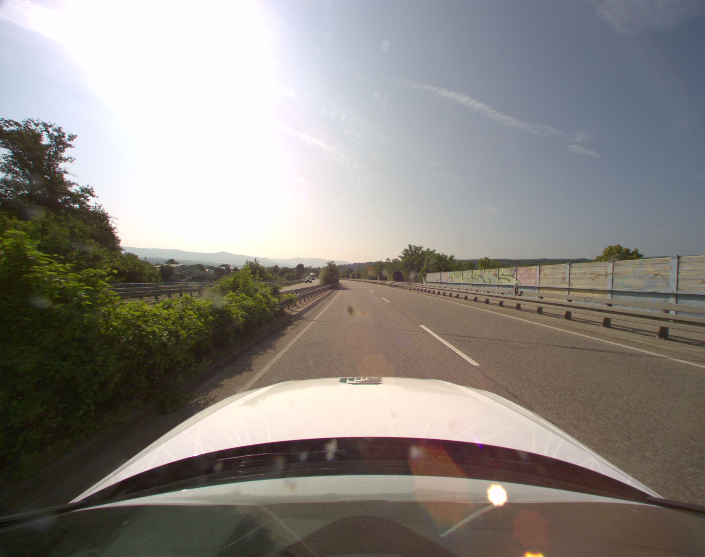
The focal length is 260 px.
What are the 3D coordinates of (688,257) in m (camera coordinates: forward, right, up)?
(7.89, 9.88, 0.58)

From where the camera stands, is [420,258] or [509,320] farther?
[420,258]

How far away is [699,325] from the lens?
204 inches

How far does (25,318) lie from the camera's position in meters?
2.45

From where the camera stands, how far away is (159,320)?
3.53 metres

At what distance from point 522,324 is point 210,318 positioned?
8572 millimetres

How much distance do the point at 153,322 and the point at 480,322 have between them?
8485mm

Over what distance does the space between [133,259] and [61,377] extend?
26434 mm

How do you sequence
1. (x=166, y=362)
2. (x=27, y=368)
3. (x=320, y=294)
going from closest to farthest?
(x=27, y=368), (x=166, y=362), (x=320, y=294)

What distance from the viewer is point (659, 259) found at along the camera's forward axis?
864cm

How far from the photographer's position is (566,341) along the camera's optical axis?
19.6ft

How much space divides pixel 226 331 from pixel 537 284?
15.2m

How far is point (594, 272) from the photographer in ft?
35.9

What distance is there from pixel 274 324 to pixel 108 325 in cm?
509

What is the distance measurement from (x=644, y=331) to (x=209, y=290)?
11802 mm

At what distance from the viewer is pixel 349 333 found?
7212 mm

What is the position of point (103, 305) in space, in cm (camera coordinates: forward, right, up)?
(274, -264, -29)

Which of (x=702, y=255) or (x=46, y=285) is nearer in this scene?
(x=46, y=285)

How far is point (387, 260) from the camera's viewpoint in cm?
6959

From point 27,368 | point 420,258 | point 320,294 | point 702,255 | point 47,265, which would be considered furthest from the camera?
point 420,258

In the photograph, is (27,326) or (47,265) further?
(47,265)

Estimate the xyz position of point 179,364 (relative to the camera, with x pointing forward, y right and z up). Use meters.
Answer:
(4.10, -2.76, -1.34)

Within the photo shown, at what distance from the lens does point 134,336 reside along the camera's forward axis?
3.17m
